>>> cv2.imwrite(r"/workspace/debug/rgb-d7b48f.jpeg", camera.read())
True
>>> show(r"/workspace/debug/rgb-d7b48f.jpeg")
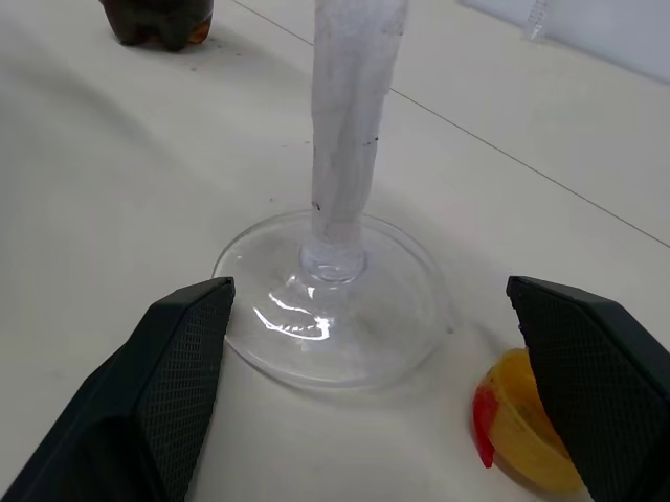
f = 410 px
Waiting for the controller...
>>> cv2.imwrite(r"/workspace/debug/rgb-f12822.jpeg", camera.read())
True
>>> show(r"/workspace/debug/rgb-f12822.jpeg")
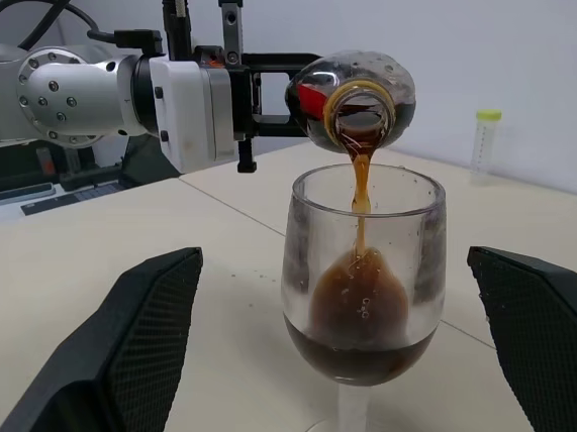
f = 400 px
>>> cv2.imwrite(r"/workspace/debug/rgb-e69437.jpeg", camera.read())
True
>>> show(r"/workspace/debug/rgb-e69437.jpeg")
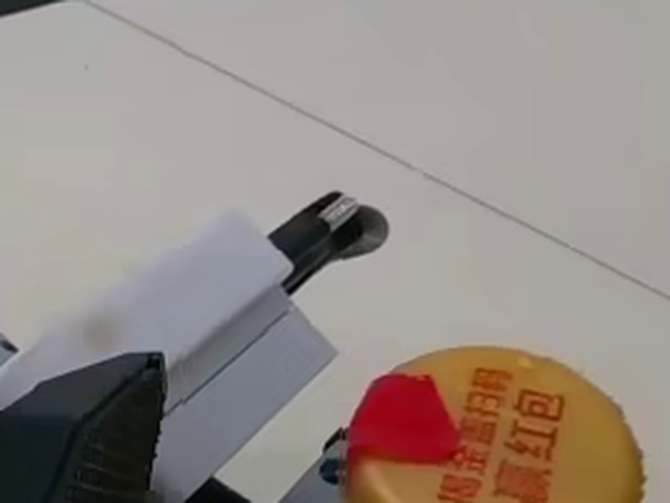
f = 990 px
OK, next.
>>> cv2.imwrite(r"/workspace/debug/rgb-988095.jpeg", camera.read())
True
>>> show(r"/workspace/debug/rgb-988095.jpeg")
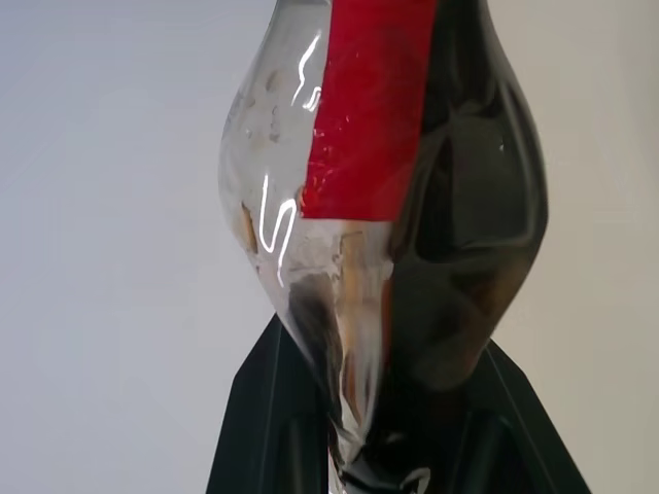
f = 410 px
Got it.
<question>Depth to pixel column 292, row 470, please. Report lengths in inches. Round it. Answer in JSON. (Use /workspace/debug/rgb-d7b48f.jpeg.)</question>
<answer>{"estimate_in": 3}</answer>
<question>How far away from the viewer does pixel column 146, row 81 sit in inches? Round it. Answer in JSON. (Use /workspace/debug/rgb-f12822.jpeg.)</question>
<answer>{"estimate_in": 9}</answer>
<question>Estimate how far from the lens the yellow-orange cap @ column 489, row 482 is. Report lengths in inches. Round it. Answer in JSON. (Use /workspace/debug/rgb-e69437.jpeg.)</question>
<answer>{"estimate_in": 3}</answer>
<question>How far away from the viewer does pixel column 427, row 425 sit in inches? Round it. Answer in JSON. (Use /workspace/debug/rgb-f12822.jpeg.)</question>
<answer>{"estimate_in": 10}</answer>
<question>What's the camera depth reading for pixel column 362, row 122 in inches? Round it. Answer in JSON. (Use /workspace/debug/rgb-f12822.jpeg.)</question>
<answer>{"estimate_in": 6}</answer>
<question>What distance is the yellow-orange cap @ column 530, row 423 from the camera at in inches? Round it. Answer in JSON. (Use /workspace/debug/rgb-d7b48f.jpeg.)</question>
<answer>{"estimate_in": 4}</answer>
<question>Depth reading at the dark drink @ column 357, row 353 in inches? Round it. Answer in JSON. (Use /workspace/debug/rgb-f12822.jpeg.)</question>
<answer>{"estimate_in": 6}</answer>
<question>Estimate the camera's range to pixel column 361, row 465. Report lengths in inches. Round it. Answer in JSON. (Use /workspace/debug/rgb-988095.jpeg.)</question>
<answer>{"estimate_in": 3}</answer>
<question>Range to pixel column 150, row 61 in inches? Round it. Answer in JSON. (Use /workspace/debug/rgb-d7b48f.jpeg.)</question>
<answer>{"estimate_in": 9}</answer>
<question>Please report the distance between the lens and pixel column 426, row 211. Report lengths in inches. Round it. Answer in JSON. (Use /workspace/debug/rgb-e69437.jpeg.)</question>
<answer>{"estimate_in": 17}</answer>
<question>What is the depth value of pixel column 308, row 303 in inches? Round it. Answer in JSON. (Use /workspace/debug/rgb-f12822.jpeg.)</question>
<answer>{"estimate_in": 6}</answer>
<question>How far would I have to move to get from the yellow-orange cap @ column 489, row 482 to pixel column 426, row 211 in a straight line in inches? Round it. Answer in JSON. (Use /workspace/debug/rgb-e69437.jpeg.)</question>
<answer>{"estimate_in": 14}</answer>
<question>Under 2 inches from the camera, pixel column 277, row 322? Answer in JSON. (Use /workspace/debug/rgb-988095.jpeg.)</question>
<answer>{"estimate": false}</answer>
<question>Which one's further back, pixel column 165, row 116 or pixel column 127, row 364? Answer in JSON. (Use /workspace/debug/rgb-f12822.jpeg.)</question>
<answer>{"estimate": "pixel column 165, row 116"}</answer>
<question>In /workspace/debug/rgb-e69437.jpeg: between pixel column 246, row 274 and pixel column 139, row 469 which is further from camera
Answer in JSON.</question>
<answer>{"estimate": "pixel column 246, row 274"}</answer>
